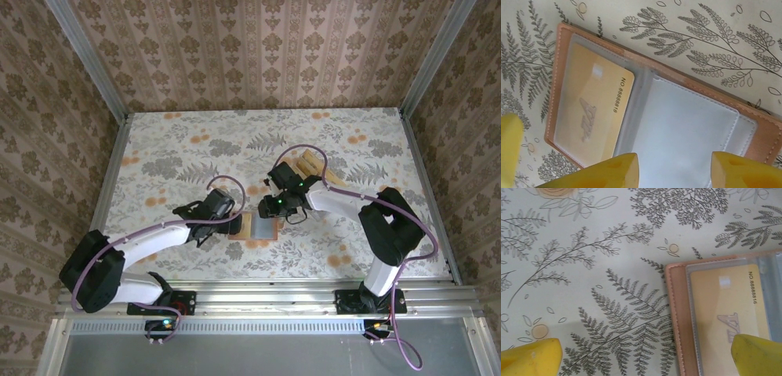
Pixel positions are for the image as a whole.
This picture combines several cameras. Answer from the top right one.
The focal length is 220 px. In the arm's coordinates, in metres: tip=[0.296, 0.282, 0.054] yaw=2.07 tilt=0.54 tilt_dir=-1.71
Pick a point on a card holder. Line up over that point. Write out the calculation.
Card holder: at (762, 141)
Going straight down, the gripper lands at: (701, 134)
Offset right in the picture ≈ 0.032 m
Offset up in the picture ≈ -0.002 m
Picture right, in the arm's axes = (cos(yaw), sin(yaw)) = (cos(2.07), sin(2.07)) = (-0.479, 0.878)
Picture up, in the arm's axes = (-sin(yaw), cos(yaw)) = (-0.878, -0.479)
Move = offset right · picture right + offset up · picture up = 0.032 · (-0.479, 0.878) + (-0.002) · (-0.878, -0.479) = (-0.014, 0.029) m
New position = tip + move = (0.296, 0.282) + (-0.014, 0.029) = (0.282, 0.311) m
Length of the move = √((-0.014)² + 0.029²) = 0.032 m
Lined up already (within 0.02 m)? 0.032 ≥ 0.02, so no
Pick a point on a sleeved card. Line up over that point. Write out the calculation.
Sleeved card: at (597, 106)
Going straight down, the gripper lands at: (701, 134)
Offset right in the picture ≈ -0.076 m
Offset up in the picture ≈ 0.009 m
Picture right, in the arm's axes = (cos(yaw), sin(yaw)) = (cos(2.07), sin(2.07)) = (-0.479, 0.878)
Picture up, in the arm's axes = (-sin(yaw), cos(yaw)) = (-0.878, -0.479)
Move = offset right · picture right + offset up · picture up = -0.076 · (-0.479, 0.878) + 0.009 · (-0.878, -0.479) = (0.029, -0.071) m
New position = tip + move = (0.296, 0.282) + (0.029, -0.071) = (0.325, 0.211) m
Length of the move = √(0.029² + (-0.071)²) = 0.077 m
Lined up already (within 0.02 m)? 0.077 ≥ 0.02, so no
